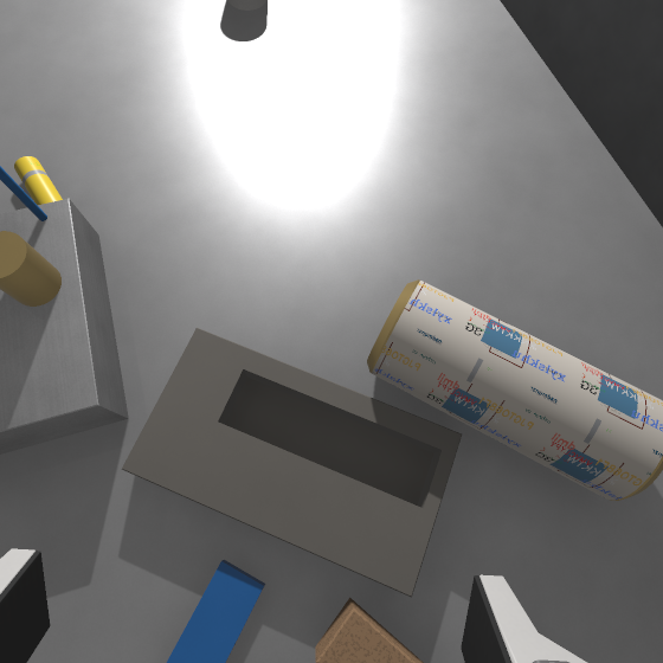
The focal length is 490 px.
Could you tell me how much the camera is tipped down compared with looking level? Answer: 71 degrees
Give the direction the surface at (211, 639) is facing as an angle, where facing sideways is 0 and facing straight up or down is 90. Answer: 90 degrees
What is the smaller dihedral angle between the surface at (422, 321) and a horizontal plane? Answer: 5 degrees
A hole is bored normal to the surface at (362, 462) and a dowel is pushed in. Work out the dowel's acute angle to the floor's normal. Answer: 0 degrees
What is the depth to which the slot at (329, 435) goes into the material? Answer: 0.017 m
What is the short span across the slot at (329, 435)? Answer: 0.029 m
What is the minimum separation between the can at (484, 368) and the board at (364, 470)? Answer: 0.005 m
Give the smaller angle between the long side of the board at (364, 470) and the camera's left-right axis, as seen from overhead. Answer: 22 degrees
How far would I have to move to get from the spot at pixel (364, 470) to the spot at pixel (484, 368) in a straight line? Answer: 0.081 m
